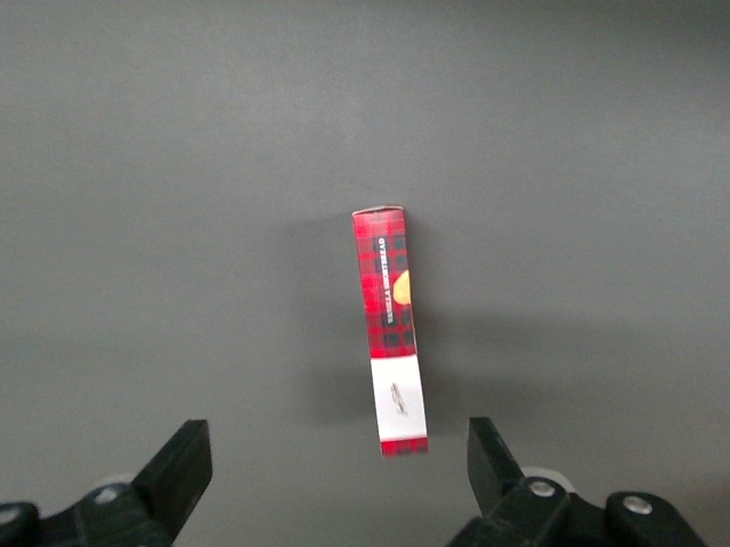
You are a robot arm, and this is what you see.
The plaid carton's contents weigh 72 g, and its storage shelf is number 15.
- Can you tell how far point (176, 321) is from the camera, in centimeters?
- 47.2cm
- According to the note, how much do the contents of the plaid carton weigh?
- The contents weigh 72 g.
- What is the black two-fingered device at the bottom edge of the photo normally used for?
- Gripping and picking things up
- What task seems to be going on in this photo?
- Reaching to pick up a box
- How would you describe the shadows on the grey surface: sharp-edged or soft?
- Soft and diffuse
